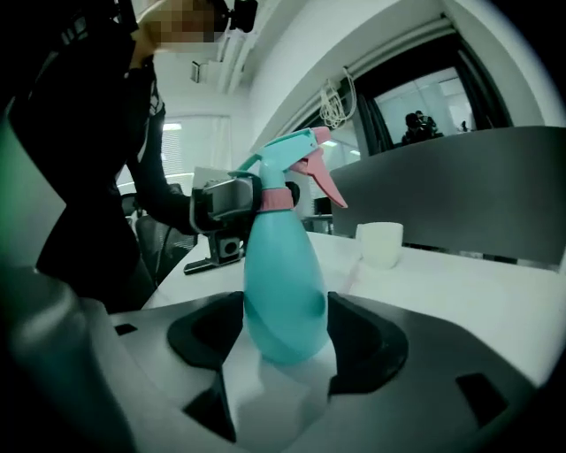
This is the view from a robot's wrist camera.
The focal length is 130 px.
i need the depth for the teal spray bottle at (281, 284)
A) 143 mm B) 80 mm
B)
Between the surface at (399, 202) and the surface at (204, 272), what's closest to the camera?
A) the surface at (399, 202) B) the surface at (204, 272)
A)
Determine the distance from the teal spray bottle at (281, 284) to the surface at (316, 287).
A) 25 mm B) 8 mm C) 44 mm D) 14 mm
A)
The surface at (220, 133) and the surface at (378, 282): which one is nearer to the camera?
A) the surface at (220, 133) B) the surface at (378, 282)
B)
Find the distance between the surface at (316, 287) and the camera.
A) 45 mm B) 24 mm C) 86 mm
C)
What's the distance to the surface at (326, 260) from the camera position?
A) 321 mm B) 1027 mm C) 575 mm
A)
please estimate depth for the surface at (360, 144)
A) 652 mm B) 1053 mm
A)
